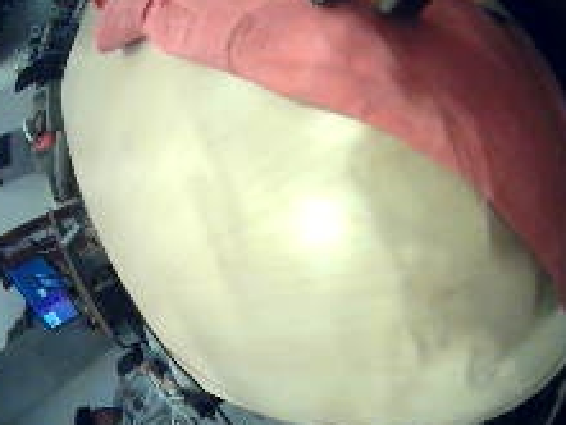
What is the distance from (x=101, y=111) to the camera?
13.5cm

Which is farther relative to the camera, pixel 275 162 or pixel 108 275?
pixel 108 275

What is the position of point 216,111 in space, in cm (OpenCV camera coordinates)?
(-3.1, -5.0, 8.6)

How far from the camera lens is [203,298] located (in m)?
0.136

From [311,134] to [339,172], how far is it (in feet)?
0.059

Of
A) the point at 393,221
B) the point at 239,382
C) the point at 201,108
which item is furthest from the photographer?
the point at 239,382

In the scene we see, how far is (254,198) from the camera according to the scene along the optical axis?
0.298 feet

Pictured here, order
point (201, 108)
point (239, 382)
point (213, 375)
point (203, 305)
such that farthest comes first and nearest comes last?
point (213, 375) → point (239, 382) → point (203, 305) → point (201, 108)

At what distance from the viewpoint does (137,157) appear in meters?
0.124

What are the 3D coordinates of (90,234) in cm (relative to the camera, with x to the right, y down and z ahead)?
(-254.4, 17.9, 177.8)

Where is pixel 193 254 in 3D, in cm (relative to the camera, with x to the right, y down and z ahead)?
(-6.3, 2.9, 12.4)

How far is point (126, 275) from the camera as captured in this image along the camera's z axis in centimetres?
21.9

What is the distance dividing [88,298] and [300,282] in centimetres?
103.6

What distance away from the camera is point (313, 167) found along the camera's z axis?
0.249 feet

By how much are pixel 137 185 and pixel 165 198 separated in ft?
0.142

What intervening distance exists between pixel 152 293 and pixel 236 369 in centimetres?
13.8

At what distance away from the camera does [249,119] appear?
81mm

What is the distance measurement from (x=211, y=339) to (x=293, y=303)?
0.396ft

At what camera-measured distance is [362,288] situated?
0.261ft

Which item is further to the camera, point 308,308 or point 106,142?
point 106,142

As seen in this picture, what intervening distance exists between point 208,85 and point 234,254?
92 millimetres

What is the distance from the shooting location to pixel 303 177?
0.259ft
